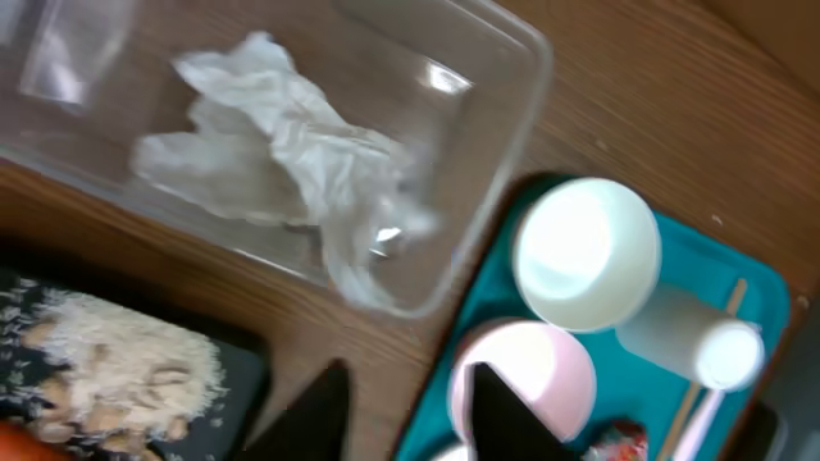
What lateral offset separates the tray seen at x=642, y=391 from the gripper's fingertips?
right by 225 mm
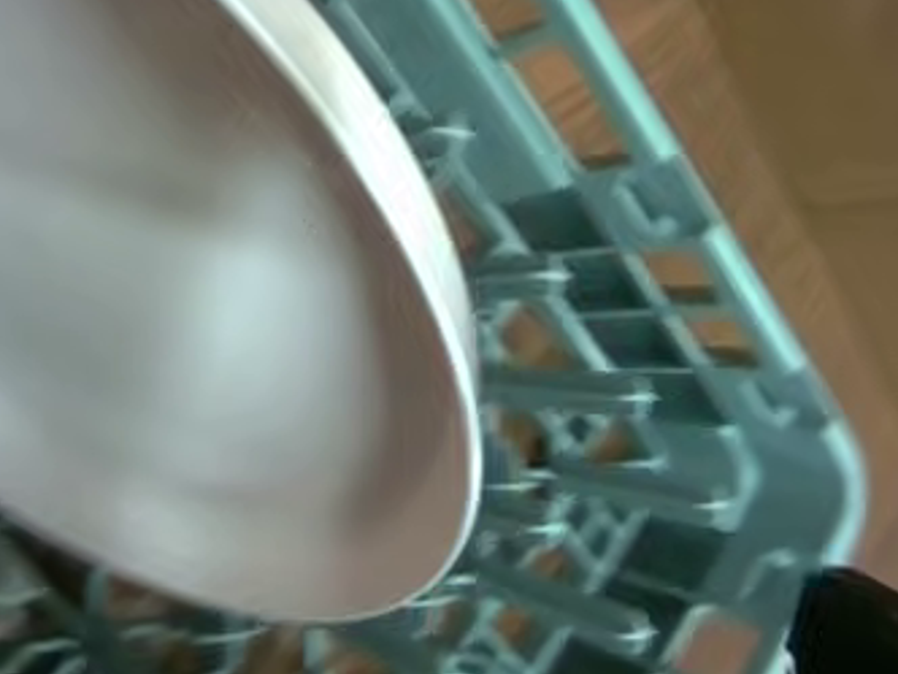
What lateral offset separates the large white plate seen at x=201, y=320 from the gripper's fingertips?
left by 36 mm
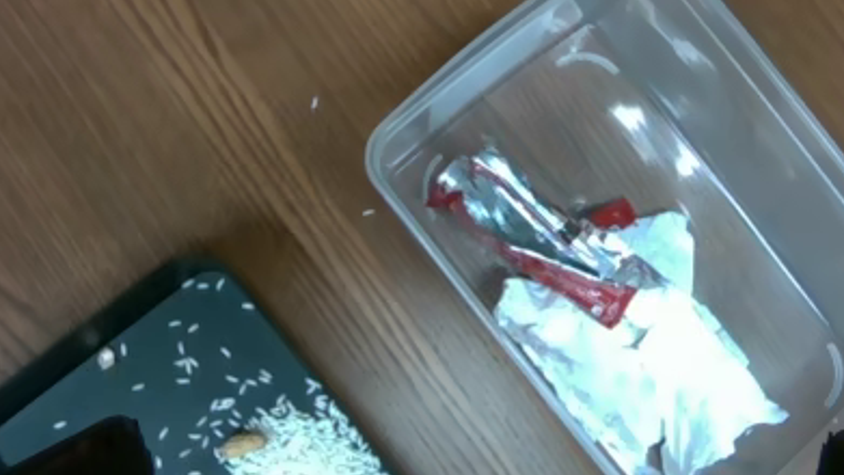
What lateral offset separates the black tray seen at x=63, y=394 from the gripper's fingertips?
left by 227 mm
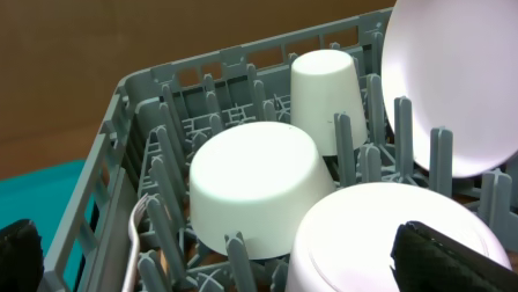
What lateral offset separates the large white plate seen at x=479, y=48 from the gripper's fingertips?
right by 199 mm
